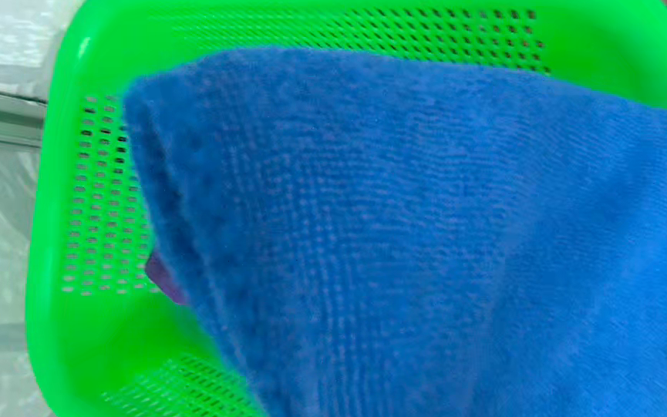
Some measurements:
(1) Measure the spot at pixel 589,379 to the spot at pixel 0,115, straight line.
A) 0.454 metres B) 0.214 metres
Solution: A)
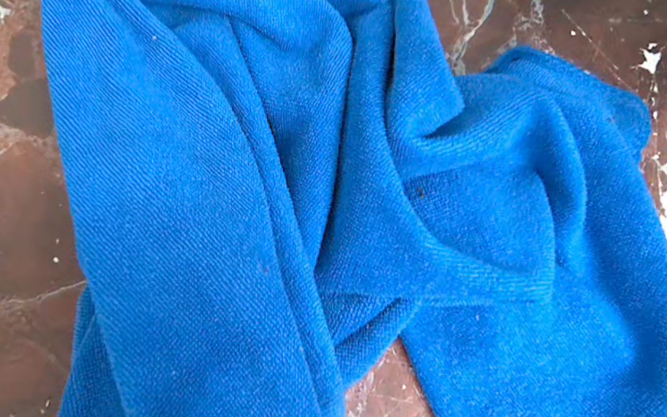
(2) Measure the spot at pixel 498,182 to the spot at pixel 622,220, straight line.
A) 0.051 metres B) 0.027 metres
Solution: A)
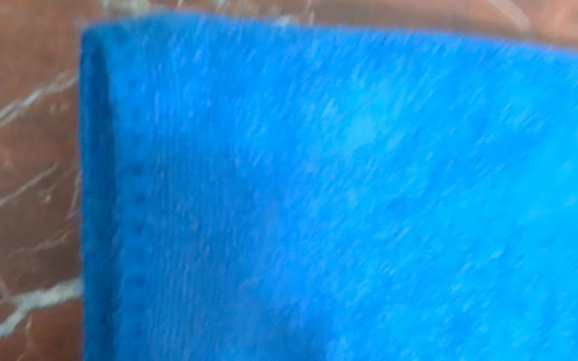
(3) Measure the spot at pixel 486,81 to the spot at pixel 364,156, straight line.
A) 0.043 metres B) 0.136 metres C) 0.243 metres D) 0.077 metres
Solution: A)
